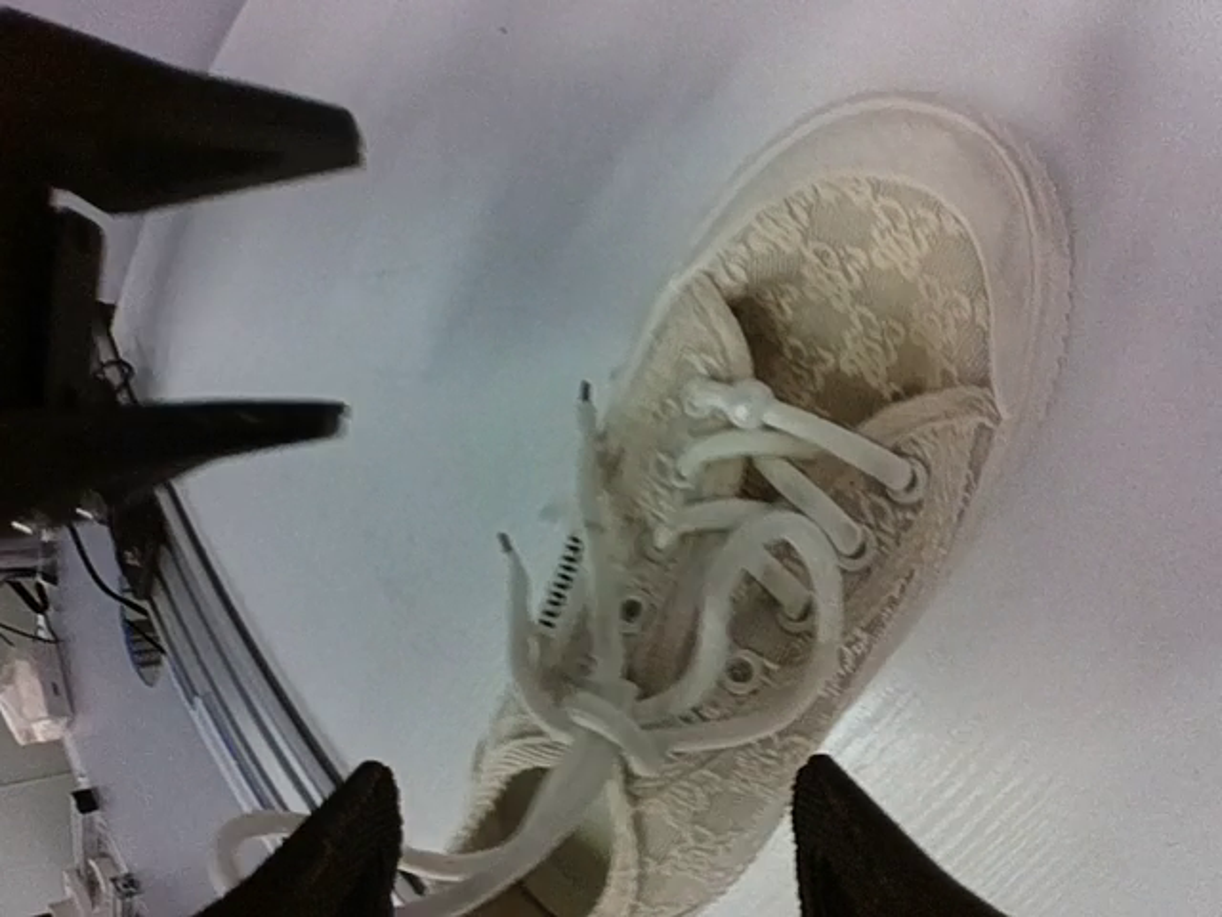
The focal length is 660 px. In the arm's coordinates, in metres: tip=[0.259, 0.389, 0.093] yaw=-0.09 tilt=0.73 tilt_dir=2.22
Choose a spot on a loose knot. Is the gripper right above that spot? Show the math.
Loose knot: at (615, 711)
Where the gripper would land: (701, 721)
Gap right in the image ≈ -0.015 m
Gap up in the image ≈ 0.002 m
Image right, in the arm's axes = (cos(yaw), sin(yaw)) = (cos(-0.09), sin(-0.09)) = (0.996, -0.090)
Image up, in the arm's axes = (-sin(yaw), cos(yaw)) = (0.090, 0.996)
Move = gap right × image right + gap up × image up = -0.015 × (0.996, -0.090) + 0.002 × (0.090, 0.996) = (-0.015, 0.003) m
New position = tip + move = (0.259, 0.389) + (-0.015, 0.003) = (0.244, 0.392) m
Length of the move = √((-0.015)² + 0.003²) = 0.015 m
Lined up (within 0.02 m)? 0.015 < 0.02, so yes
